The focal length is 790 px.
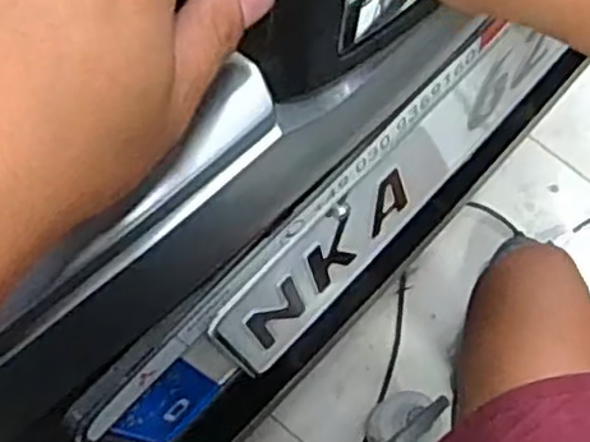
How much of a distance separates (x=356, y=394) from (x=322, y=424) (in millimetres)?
67

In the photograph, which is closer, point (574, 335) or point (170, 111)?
point (170, 111)

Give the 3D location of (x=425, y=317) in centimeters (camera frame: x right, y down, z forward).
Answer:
(19.4, 14.3, 114.4)

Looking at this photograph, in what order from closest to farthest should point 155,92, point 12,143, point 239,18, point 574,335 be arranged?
point 12,143 < point 155,92 < point 239,18 < point 574,335

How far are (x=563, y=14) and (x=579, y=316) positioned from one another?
0.456 meters

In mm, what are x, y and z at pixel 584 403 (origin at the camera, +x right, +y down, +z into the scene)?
(232, 146, 600)

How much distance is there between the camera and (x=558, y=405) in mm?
605

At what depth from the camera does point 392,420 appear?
3.088 feet

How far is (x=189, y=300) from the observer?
35.3 cm

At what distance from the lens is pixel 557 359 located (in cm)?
62.9

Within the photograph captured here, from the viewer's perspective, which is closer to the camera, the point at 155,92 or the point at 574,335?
the point at 155,92

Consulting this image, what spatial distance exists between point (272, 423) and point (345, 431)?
0.353ft

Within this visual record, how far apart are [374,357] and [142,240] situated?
848 mm

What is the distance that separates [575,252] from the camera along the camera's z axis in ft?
3.780

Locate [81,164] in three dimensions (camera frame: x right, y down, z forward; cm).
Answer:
(-5.8, -1.5, 22.8)

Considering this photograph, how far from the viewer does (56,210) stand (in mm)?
227

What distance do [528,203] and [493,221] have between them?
0.209 feet

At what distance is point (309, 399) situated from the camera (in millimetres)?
1130

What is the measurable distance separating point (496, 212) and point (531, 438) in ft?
2.107

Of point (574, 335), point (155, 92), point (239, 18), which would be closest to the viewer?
point (155, 92)

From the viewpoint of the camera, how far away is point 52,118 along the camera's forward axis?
0.220 m

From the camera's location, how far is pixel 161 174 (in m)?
0.320
